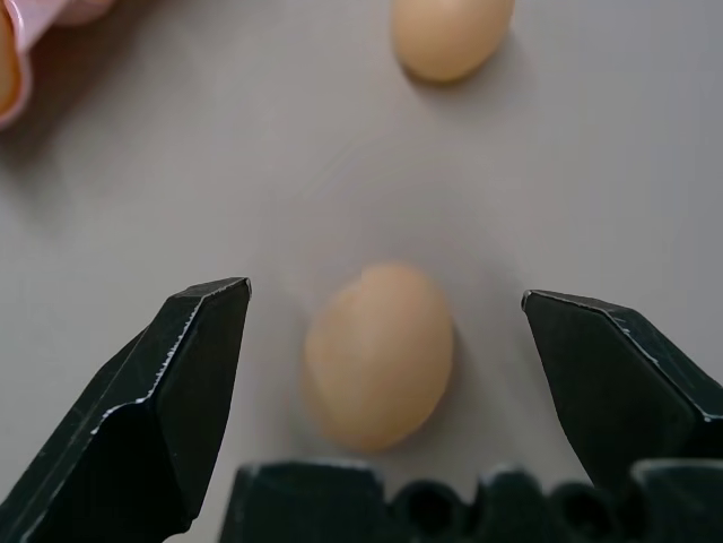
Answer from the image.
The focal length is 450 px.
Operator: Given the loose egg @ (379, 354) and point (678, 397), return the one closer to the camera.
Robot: point (678, 397)
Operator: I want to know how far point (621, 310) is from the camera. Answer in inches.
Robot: 3 in
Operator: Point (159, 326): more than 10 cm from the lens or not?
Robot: no
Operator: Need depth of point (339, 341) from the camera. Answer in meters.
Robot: 0.10 m
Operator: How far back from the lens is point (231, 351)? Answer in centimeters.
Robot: 9 cm
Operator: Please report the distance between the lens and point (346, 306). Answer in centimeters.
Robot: 11 cm
